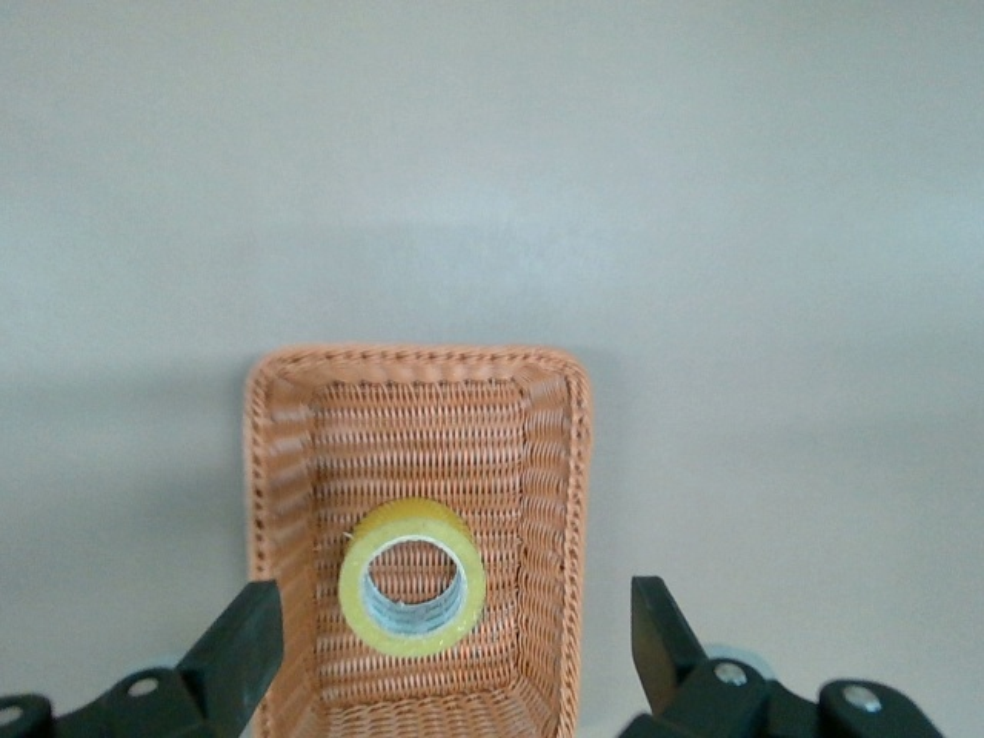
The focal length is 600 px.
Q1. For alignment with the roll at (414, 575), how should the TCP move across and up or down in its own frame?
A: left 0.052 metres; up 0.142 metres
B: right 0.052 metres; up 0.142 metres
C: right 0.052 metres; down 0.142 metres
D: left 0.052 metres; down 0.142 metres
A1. D

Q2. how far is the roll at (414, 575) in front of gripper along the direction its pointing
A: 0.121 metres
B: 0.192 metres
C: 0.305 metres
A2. C

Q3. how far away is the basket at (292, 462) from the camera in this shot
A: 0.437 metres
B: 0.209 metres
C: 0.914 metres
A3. A

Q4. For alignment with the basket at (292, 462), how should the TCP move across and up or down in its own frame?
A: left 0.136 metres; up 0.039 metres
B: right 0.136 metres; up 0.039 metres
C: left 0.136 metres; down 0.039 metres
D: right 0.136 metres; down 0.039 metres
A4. C

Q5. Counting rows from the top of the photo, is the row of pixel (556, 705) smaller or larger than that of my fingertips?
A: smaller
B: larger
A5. B

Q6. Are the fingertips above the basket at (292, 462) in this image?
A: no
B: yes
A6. A

